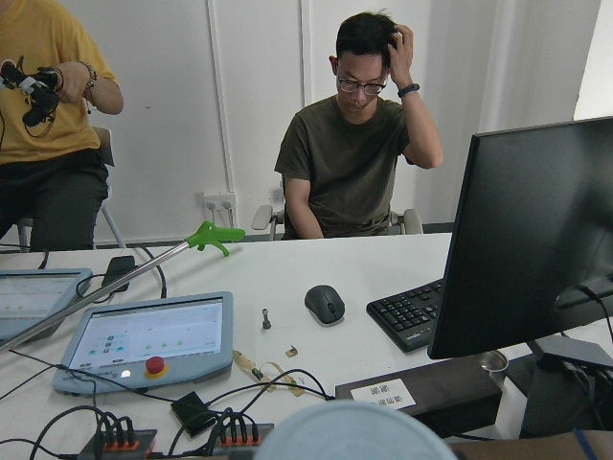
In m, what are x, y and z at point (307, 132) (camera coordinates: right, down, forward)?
(0.001, -0.313, 1.449)

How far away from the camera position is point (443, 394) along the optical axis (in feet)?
2.076

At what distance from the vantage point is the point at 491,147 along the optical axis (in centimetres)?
44.3

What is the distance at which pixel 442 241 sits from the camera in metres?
1.141

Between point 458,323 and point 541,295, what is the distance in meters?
0.121

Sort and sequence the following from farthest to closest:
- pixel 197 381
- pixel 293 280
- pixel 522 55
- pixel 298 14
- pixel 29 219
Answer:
pixel 298 14
pixel 522 55
pixel 29 219
pixel 293 280
pixel 197 381

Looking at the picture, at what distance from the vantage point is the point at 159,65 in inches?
82.56

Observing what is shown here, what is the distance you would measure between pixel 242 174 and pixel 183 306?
1.564 metres

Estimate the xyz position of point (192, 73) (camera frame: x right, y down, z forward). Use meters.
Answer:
(-0.551, -0.745, 2.126)

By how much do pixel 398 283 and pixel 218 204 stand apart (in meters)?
1.604

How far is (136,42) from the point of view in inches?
80.48

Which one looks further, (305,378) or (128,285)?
(128,285)

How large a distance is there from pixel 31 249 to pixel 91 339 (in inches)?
23.39

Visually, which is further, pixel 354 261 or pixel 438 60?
pixel 438 60

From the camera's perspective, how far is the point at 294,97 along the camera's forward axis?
2216 millimetres

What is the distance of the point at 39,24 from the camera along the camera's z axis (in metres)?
1.251

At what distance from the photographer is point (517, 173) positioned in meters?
0.468

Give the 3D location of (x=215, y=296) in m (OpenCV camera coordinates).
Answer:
(-0.191, 0.140, 0.911)

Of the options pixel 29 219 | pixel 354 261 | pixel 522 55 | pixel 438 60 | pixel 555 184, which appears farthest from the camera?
pixel 438 60

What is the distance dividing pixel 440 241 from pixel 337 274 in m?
0.306

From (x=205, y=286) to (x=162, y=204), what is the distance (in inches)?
61.59

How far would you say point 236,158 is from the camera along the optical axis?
7.680 feet
